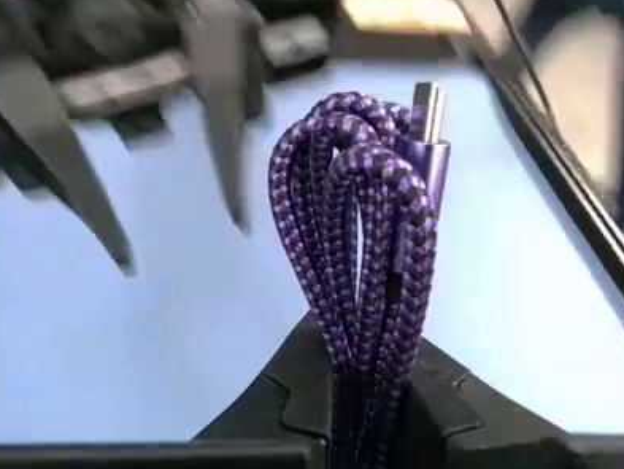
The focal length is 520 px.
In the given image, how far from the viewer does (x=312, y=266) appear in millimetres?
83

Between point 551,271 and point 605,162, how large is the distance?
6.027ft

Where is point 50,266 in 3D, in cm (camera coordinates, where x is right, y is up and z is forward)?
(-18.1, -2.2, 35.6)

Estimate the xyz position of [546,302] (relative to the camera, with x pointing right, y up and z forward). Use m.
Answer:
(0.185, -0.054, 0.407)

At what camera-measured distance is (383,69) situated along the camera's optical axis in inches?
23.17

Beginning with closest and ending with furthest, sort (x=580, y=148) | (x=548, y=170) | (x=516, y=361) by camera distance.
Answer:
1. (x=516, y=361)
2. (x=548, y=170)
3. (x=580, y=148)

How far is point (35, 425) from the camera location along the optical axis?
0.289 meters

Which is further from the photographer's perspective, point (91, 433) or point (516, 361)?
point (516, 361)

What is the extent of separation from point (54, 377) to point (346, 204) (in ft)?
0.967

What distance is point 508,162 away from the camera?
513 millimetres

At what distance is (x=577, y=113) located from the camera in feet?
7.139

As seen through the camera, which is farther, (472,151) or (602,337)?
(472,151)

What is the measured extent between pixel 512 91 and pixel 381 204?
1.893ft

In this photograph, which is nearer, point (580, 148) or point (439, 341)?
point (439, 341)

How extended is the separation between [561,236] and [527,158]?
0.102 metres

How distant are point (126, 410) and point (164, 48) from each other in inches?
8.48

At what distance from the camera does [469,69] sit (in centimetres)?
61.5

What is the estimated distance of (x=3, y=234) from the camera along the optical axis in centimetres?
36.7

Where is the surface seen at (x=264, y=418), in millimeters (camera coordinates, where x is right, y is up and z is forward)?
(-6, -22, 63)

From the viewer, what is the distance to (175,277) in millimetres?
368

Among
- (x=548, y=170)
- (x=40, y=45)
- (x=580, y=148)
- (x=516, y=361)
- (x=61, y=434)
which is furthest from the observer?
(x=580, y=148)

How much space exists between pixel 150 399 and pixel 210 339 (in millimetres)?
54

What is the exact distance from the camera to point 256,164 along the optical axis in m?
0.447
